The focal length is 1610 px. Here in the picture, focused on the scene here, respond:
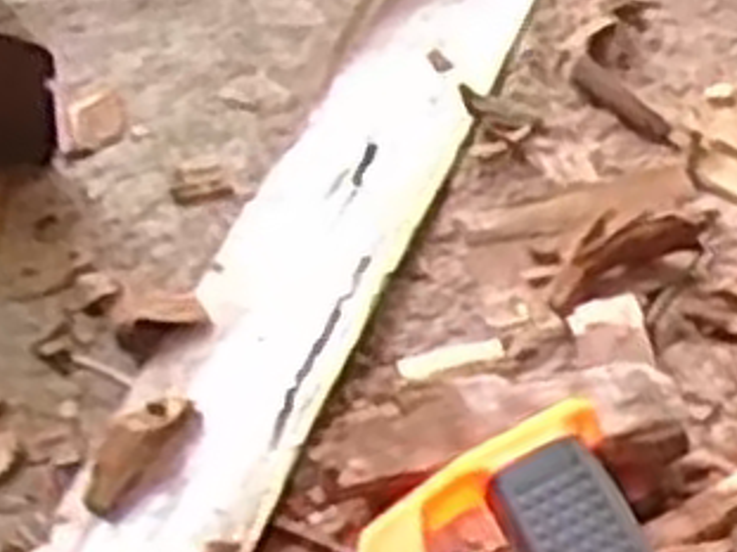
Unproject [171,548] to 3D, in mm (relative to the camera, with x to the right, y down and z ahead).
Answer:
(-60, 84, 521)

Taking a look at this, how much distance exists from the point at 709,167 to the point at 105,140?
0.24m

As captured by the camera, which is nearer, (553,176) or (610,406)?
(610,406)

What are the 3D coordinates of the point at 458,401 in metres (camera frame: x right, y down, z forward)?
(0.030, 0.041, 0.538)

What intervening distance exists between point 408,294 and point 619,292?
0.08m

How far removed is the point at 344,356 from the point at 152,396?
0.07 m

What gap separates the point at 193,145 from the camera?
2.109 ft

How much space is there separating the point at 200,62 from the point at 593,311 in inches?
8.07

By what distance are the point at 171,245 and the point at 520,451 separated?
178 mm

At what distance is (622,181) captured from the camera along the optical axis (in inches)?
24.28

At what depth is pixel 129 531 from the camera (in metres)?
0.53

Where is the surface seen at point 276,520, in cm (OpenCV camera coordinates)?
(-2.9, 7.7, 52.8)

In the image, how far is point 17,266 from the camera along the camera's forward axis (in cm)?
60.1

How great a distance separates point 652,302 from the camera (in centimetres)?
57.9

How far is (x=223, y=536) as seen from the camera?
1.721 feet

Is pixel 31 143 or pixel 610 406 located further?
pixel 31 143

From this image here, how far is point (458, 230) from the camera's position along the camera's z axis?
0.61 meters

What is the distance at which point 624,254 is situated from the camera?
0.58 metres

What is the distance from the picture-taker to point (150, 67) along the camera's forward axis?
67.0 centimetres

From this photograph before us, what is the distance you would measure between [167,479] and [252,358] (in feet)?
0.18

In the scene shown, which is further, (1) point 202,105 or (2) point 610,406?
(1) point 202,105
